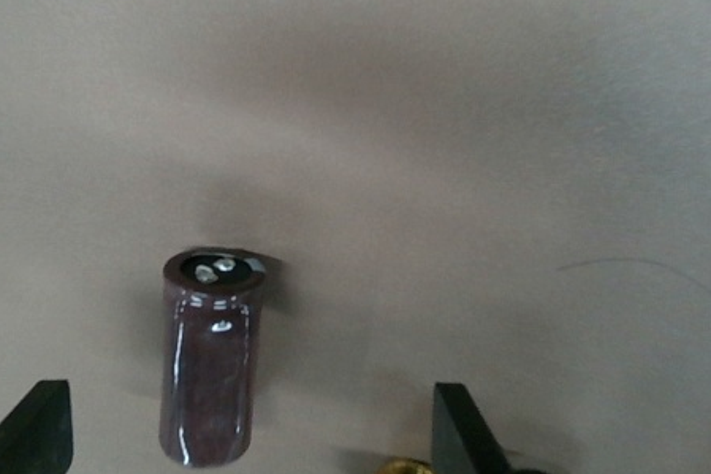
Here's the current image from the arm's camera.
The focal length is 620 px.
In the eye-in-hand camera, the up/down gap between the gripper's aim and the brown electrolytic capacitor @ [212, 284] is 1.3 inches up.
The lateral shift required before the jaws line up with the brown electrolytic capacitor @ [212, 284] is 0.5 inches to the left.
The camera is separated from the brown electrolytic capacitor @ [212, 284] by 6.8 inches.
